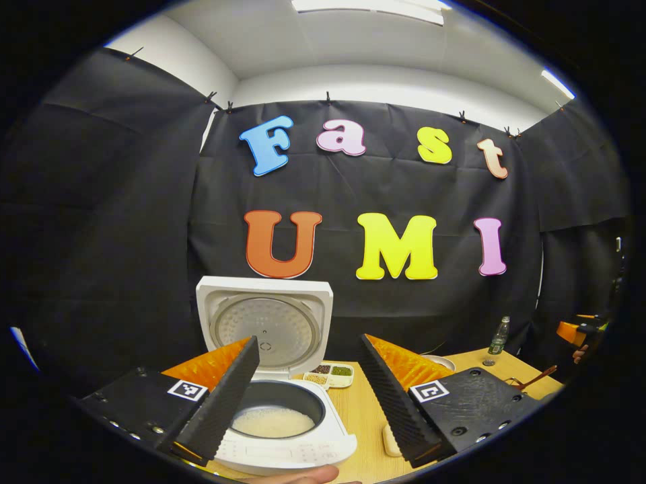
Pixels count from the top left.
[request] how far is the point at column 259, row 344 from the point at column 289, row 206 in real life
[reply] roughly 63.7 centimetres
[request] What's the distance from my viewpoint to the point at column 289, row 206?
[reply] roughly 84.8 centimetres
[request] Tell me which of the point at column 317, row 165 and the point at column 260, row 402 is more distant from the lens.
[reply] the point at column 317, row 165
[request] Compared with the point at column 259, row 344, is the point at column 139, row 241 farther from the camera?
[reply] yes
